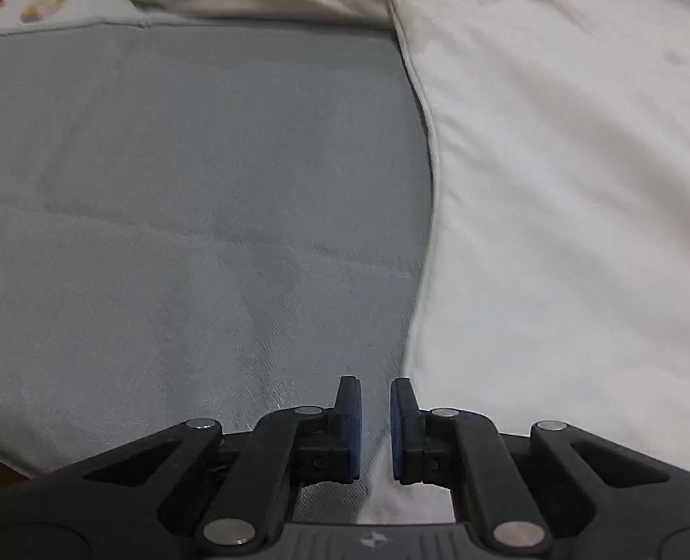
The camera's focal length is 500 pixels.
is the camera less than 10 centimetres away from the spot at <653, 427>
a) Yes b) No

b

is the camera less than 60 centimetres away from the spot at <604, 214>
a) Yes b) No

a

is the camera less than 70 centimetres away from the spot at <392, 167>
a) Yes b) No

a

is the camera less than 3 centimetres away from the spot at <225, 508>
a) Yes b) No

b

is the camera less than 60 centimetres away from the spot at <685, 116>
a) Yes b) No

a

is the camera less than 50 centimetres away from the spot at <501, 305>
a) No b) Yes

b

